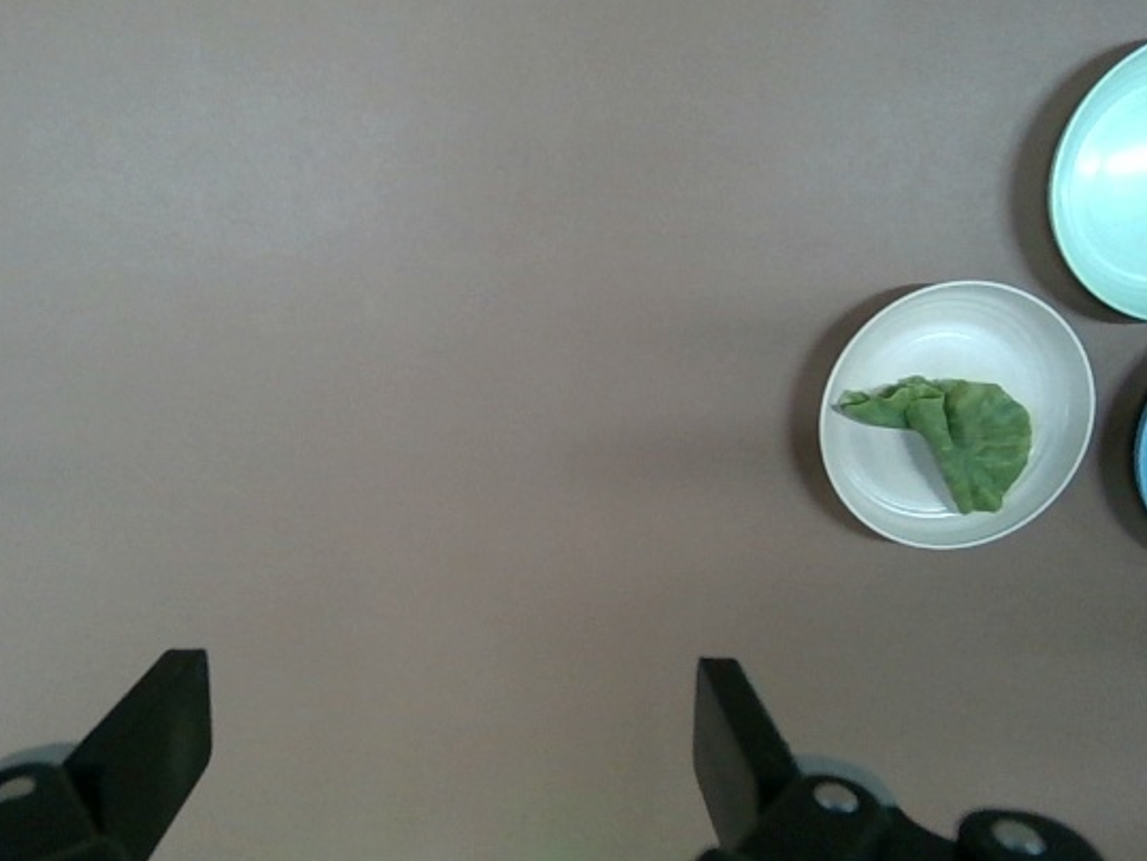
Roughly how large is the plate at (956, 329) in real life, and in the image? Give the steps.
Physical size ≈ 19.6 cm
Edges: (821, 415), (1092, 415)
Size in pixels = 1092 - 821 = 271 px
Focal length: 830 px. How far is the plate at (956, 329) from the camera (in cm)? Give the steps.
Distance from the camera = focal length * physical size / size in pixels = 830 * 19.6 / 271 = 60.0 cm
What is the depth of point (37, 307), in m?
0.60
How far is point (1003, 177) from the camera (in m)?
0.58
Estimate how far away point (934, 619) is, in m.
0.64
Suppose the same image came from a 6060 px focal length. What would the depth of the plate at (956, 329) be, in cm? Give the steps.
Distance from the camera = focal length * physical size / size in pixels = 6060 * 19.6 / 271 = 438.3 cm
